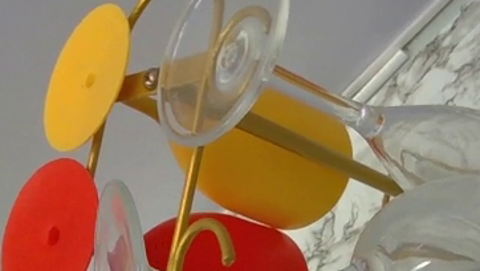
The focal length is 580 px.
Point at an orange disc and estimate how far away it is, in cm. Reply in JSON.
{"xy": [86, 77], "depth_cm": 28.5}
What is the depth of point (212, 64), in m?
0.209
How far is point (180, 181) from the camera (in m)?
0.665
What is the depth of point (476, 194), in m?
0.191
